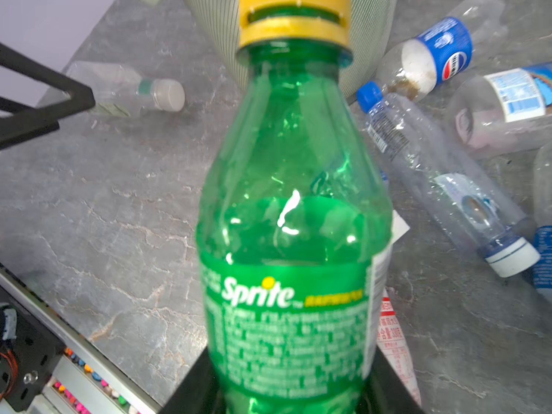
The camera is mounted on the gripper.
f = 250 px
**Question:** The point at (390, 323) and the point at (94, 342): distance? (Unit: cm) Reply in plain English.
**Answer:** The distance separating the point at (390, 323) and the point at (94, 342) is roughly 32.9 cm.

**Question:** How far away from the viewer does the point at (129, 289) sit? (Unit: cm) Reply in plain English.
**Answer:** The point at (129, 289) sits 32.0 cm from the camera.

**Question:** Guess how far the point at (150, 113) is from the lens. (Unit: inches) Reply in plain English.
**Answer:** The estimated depth of the point at (150, 113) from the camera is 15.8 in.

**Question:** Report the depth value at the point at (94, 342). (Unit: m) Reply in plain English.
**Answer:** The distance between the lens and the point at (94, 342) is 0.312 m.

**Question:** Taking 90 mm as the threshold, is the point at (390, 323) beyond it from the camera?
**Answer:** Yes.

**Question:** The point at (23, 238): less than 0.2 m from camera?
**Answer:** No.

